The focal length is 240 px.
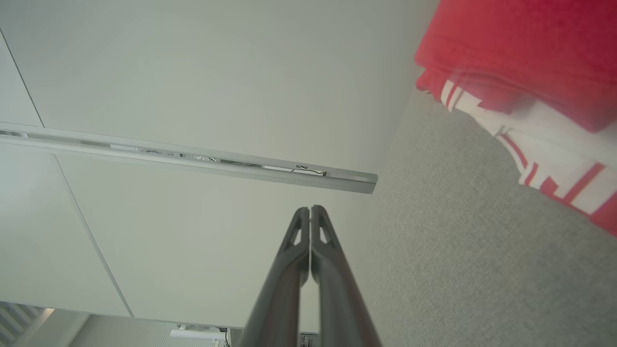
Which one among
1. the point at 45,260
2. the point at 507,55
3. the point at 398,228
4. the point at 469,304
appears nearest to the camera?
the point at 507,55

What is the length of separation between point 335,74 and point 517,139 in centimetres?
52.1

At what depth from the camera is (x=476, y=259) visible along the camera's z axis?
0.562 feet

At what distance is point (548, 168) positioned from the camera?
123 mm

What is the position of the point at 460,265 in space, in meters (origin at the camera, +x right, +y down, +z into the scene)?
(0.121, 0.059, 0.187)

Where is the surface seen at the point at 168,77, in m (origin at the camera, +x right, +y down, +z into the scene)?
(-0.357, -0.294, 0.603)

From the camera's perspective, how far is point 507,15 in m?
0.113

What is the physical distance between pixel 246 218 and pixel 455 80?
0.790 metres

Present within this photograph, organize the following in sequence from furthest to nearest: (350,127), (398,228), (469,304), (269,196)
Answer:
(269,196) > (350,127) > (398,228) > (469,304)

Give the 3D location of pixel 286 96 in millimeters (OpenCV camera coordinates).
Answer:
(-55, -250, 622)

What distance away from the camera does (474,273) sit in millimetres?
171

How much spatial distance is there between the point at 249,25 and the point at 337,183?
48.0cm

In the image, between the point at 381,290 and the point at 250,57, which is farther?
the point at 250,57

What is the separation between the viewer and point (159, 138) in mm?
701

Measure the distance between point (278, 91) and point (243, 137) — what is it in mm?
167

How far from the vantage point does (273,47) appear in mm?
559

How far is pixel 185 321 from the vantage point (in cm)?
126.7

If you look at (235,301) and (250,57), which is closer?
(250,57)

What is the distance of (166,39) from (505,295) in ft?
2.462

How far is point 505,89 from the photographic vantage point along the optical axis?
11.7cm

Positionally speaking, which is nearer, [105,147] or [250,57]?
[250,57]

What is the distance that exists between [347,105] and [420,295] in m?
0.519

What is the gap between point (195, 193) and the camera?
0.801 metres
